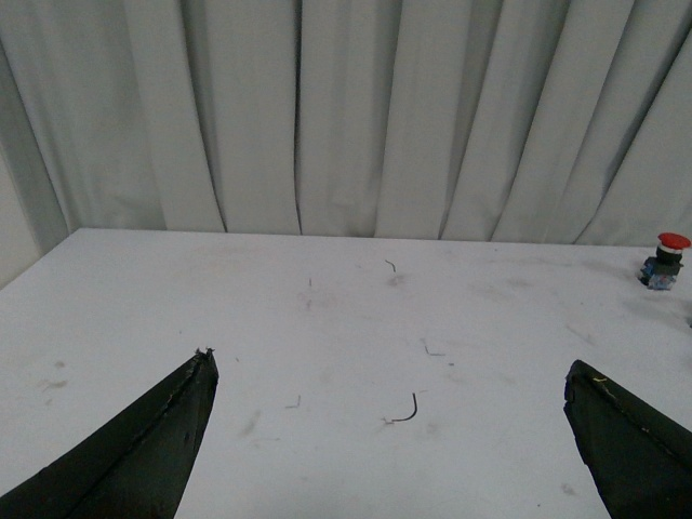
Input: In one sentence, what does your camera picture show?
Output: It shows a nearly empty, slightly marked white table in front of a grey curtain, with a red push button on the right and two dark gripper fingers in the foreground.
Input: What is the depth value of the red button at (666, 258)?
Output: 58.3 centimeters
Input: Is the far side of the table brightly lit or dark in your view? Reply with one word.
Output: Bright
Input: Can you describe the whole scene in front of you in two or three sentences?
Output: I'm looking across a mostly bare white table with some smudges and a few thin dark scraps on it, with a pale grey curtain hanging behind. A red-topped push button with a dark body sits near the far right of the table. Two dark gripper fingers reach in from the lower left and lower right.
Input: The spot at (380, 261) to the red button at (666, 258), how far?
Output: 39.2 centimeters
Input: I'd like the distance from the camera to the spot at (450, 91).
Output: 54.3 centimeters
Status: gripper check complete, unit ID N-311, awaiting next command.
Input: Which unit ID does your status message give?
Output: The unit ID is N-311.
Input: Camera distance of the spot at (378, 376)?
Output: 44.1 centimeters
